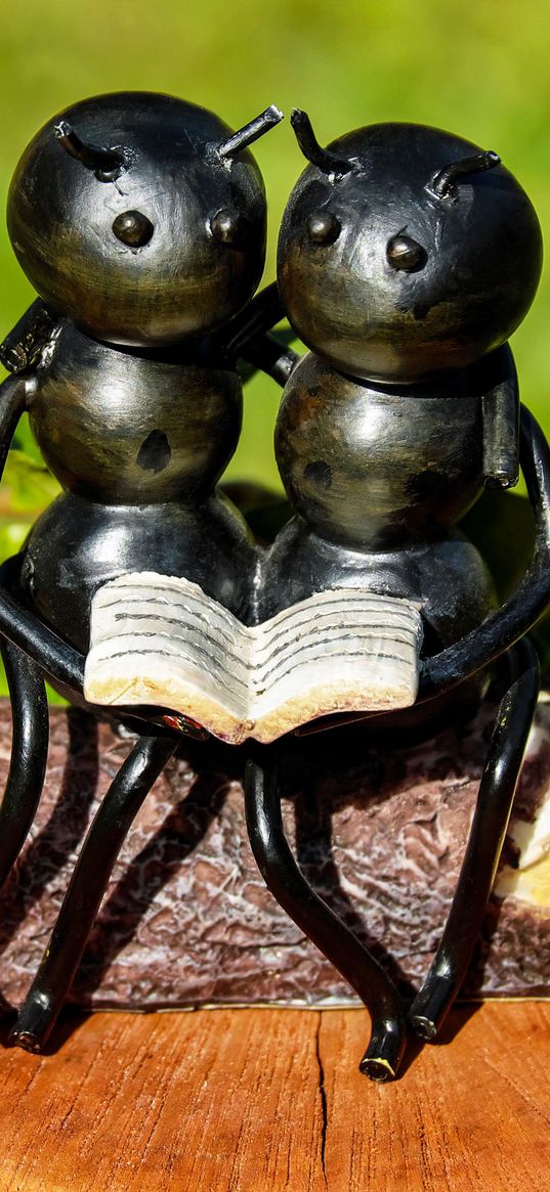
What's the overall length of the open book? Roughly is fine.

5 centimeters

what is distance of the open book to the camera
Roughly is fine.

29 centimeters

